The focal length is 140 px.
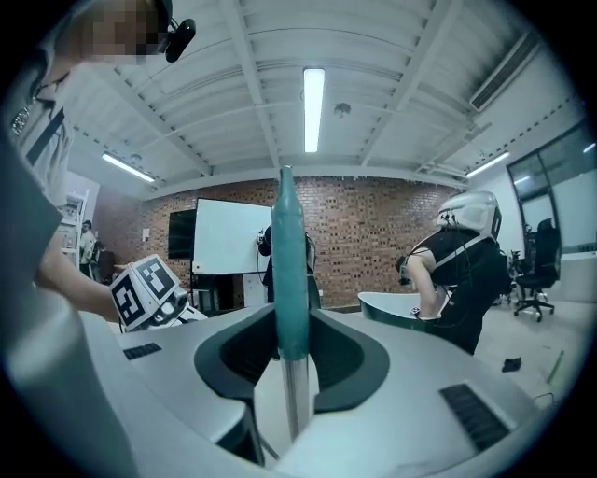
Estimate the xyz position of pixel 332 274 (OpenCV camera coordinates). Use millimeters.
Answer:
(617, 601, 2194)

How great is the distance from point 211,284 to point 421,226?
3.712m

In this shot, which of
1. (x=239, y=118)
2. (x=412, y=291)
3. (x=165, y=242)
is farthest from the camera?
(x=165, y=242)

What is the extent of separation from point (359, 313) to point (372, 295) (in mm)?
1154

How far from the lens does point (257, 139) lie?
6.453 feet

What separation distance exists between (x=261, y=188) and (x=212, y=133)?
47.70 inches

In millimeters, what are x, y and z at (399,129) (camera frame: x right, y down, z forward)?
(1643, -1677, 1571)

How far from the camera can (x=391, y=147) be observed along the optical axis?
6.595 feet

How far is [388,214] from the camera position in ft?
7.404

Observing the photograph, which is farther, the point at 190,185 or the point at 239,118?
the point at 190,185

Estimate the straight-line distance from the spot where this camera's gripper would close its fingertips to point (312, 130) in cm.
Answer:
184.2

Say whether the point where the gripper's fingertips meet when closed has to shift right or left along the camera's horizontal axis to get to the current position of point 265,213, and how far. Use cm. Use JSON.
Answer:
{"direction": "left", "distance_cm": 36.8}

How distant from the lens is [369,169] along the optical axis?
2360 millimetres

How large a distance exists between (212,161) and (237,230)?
187.0cm

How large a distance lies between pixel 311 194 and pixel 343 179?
0.677 m

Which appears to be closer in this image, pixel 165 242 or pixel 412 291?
pixel 412 291

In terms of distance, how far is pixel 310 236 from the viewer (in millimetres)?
2287

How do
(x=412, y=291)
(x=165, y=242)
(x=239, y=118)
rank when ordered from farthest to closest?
(x=165, y=242)
(x=412, y=291)
(x=239, y=118)

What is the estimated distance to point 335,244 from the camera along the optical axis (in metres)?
2.249

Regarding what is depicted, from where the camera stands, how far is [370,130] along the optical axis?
5.672ft

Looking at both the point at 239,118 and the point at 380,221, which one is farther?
the point at 380,221

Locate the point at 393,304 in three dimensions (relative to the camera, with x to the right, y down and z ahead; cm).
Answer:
(92.8, 63.9, 109.1)

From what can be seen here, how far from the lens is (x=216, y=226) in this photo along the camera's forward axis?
1463 mm

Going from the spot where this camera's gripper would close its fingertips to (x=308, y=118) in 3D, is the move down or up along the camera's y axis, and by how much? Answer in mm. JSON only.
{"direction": "up", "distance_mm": 1313}

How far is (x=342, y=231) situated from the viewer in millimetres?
2266

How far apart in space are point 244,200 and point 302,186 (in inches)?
41.69

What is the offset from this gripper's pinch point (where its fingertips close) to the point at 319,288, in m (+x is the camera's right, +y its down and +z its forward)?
(0.412, 0.772, 2.072)
